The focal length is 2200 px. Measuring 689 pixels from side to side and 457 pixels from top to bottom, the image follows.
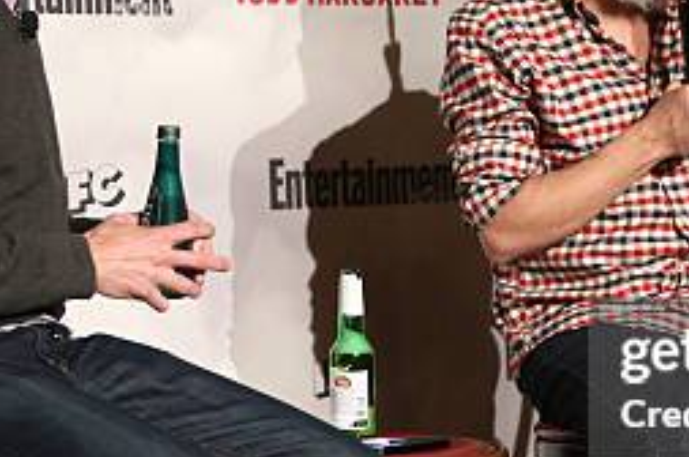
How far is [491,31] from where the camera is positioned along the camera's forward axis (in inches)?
135

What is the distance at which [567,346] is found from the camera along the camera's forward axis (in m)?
3.31

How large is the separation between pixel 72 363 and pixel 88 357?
29 mm

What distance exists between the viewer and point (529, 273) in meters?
3.44

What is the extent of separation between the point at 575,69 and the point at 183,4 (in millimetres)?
673

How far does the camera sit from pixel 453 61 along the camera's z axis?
3.46m

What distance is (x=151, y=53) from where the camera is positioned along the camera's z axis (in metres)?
3.61

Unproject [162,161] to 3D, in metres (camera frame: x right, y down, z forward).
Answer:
(-0.26, -0.09, 3.09)

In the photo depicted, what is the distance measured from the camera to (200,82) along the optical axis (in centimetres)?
367

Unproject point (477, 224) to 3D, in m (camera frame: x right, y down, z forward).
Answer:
(0.20, -0.01, 3.32)

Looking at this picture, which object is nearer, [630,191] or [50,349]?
[50,349]

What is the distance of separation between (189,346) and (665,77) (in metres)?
0.91

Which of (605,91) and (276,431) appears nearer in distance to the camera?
(276,431)

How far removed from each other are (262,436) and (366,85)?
1.14 m

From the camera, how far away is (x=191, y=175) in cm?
366

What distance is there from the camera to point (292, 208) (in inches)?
149

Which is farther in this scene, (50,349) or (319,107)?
(319,107)

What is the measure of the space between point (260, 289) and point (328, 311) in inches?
5.8

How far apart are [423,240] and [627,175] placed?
32.0 inches

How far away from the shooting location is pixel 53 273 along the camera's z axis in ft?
8.77

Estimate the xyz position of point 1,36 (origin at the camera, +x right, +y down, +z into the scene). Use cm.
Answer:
(-43, -24, 275)
